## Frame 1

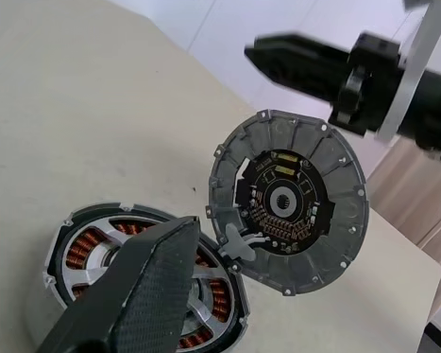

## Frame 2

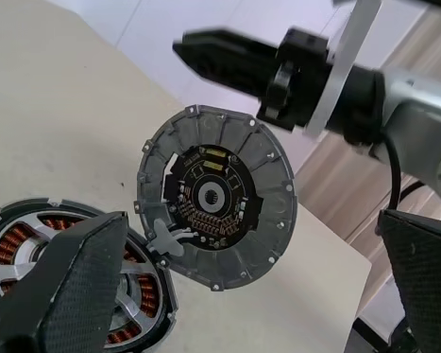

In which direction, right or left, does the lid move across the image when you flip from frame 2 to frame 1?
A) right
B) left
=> A)
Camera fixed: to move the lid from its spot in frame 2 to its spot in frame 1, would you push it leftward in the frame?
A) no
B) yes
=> A)
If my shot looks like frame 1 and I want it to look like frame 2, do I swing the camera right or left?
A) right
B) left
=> A)
